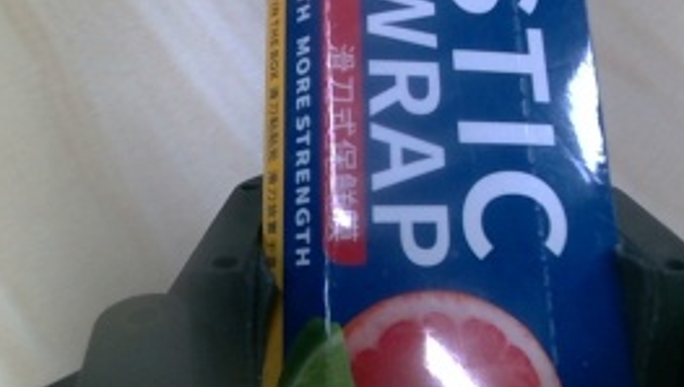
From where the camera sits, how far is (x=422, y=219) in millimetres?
67

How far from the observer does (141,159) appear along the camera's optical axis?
135 millimetres

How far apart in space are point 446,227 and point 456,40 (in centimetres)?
2.5

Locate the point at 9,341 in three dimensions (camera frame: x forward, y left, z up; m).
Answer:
(0.127, 0.072, -0.032)

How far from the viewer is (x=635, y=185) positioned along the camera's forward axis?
0.423 ft

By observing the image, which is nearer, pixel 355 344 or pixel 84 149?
pixel 355 344

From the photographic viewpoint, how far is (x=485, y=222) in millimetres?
68

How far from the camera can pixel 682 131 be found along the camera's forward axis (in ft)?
0.431

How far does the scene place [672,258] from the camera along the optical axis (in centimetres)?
6.7

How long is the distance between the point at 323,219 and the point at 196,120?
0.079 m

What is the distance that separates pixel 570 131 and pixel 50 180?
0.380ft

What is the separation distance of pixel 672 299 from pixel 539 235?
0.017 meters

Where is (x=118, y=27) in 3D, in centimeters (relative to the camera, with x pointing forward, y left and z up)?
(14.2, 5.5, 4.1)

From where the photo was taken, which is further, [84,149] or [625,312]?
[84,149]

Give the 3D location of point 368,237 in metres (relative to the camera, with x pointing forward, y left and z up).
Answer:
(0.066, -0.003, -0.005)

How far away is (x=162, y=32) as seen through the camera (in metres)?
0.141

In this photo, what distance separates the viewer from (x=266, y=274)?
0.071m

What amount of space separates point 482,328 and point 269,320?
0.084 ft

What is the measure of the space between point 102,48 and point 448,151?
106 mm

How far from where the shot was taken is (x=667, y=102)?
133mm

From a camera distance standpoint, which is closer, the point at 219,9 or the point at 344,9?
the point at 344,9
